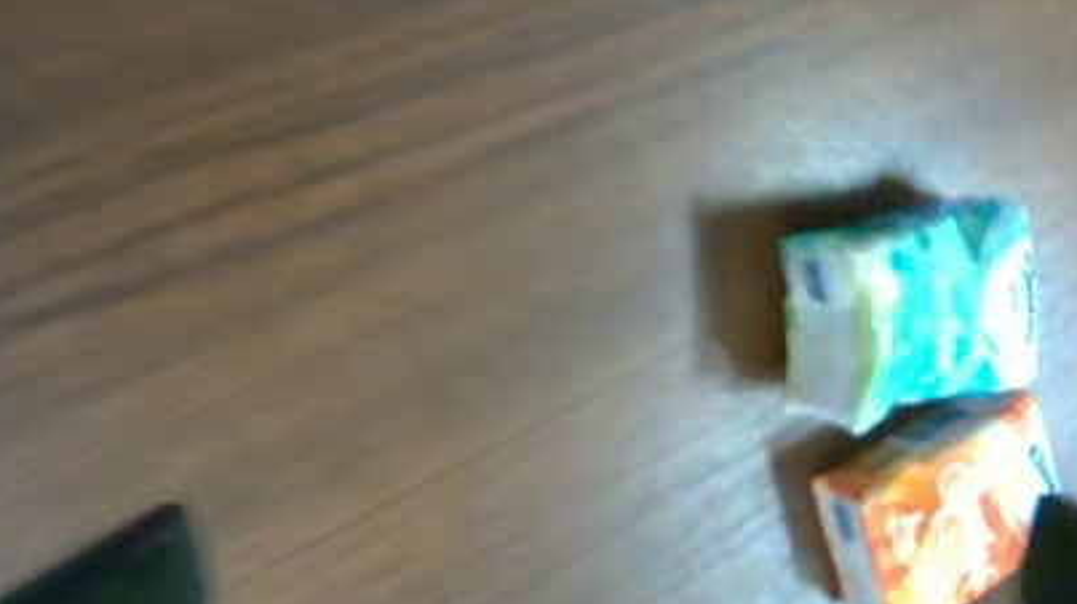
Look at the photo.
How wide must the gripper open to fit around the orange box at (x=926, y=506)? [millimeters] Roughly 76 millimeters.
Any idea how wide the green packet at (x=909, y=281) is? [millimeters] Roughly 51 millimeters.
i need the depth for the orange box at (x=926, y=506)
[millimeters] Roughly 251 millimeters.
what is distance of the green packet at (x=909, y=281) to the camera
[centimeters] Roughly 22.8 centimeters.
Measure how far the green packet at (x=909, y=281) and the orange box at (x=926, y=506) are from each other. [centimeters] Roughly 7.1 centimeters.
